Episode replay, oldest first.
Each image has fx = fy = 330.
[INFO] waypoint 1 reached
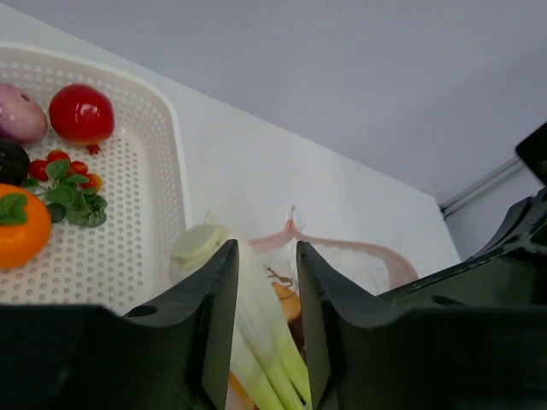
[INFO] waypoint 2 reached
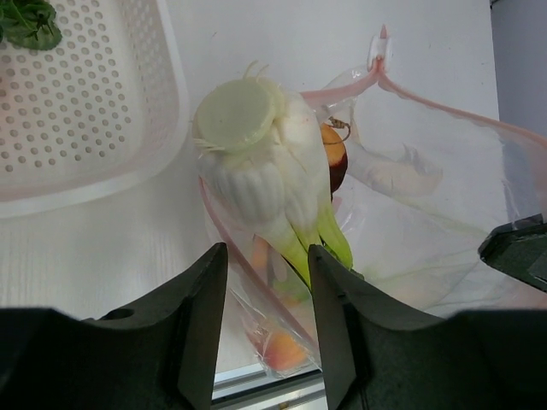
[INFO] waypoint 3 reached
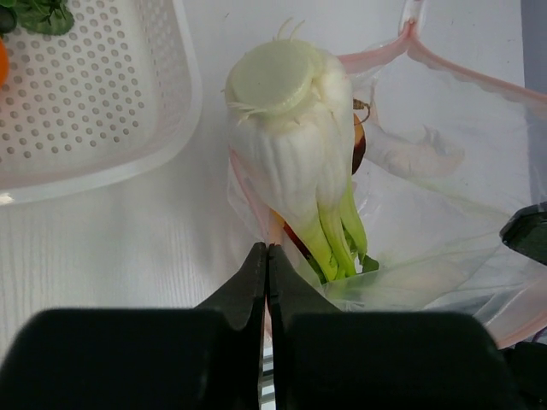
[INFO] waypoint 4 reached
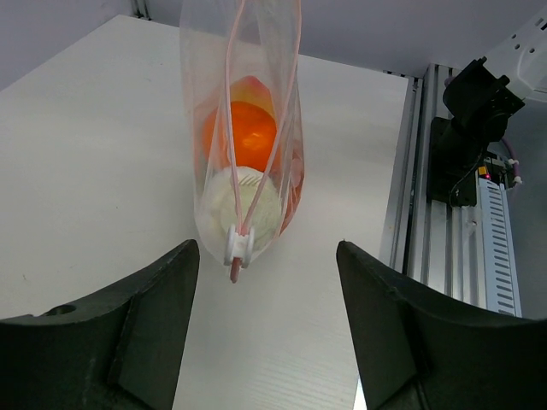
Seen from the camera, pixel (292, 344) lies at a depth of 36 centimeters.
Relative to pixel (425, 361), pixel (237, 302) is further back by 31 centimeters.
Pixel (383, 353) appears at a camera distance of 9 centimeters.
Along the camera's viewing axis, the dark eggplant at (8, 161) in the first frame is 34 centimeters out.
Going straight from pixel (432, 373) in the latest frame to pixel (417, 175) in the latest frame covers 51 centimeters.
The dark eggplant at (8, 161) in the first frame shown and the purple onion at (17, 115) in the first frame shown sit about 6 centimeters from each other.
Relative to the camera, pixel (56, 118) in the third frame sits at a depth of 30 centimeters.
